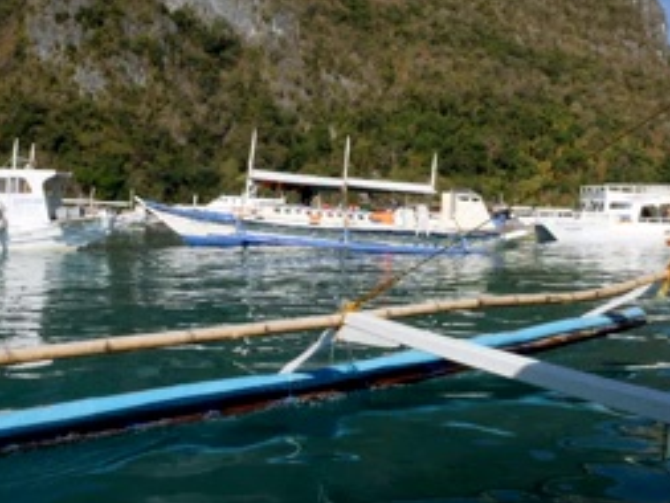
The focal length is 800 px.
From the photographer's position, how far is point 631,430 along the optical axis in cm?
689

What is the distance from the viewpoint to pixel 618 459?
6.13 meters

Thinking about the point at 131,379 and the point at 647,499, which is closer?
the point at 647,499

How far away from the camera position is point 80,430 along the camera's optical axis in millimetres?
6380

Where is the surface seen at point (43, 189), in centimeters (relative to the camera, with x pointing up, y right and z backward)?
(252, -1146, -3264)

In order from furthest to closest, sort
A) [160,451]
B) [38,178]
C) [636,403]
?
[38,178]
[160,451]
[636,403]

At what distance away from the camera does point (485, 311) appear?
1562cm

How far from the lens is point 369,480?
5.73 m

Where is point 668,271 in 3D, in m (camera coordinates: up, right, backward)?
(-0.20, 3.42, -7.96)

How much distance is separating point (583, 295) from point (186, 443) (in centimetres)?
620

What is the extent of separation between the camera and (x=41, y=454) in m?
6.17

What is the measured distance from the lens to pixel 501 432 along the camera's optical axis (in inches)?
273

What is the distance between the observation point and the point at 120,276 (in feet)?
75.1

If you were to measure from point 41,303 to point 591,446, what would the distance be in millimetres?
12809

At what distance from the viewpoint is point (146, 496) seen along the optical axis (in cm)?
543

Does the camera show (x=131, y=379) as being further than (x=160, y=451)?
Yes

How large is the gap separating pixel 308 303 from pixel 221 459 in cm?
1073

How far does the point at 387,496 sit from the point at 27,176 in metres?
29.7

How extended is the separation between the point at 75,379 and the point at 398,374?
3574 millimetres

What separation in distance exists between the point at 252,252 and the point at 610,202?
27179 millimetres

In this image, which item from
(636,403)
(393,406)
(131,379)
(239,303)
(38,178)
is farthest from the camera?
(38,178)

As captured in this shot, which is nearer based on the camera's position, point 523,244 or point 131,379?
point 131,379

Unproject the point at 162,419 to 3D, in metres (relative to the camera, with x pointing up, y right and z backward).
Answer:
(-1.39, -1.41, -6.84)
